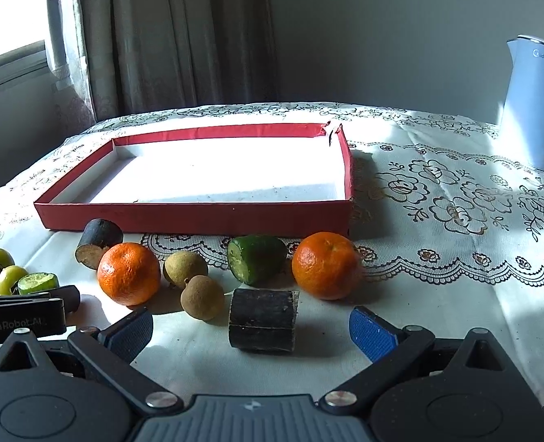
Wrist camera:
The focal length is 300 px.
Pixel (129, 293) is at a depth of 6.8 inches.
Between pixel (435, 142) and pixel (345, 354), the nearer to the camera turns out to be pixel (345, 354).
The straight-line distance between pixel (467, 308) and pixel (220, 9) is 47.8 inches.
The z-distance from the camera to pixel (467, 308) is 6.8 inches.
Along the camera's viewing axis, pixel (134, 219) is 9.6 inches out.
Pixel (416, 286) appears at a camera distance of 7.6 inches.
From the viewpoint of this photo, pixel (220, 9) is 37.6 inches away.
